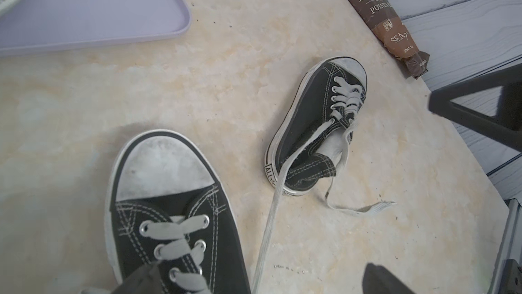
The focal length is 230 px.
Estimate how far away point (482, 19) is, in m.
0.510
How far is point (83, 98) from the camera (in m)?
0.191
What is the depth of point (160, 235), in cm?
14.8
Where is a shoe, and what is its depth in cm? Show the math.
Position in the image: (169, 213)
Edge pixels: (108, 254), (235, 226)
Span in pixels = √((235 - 108)² + (254 - 226)²) = 130 px
Actual span ≈ 8.5 cm
Depth = focal length × actual span / span in pixels = 230 × 8.5 / 130 = 15.0 cm
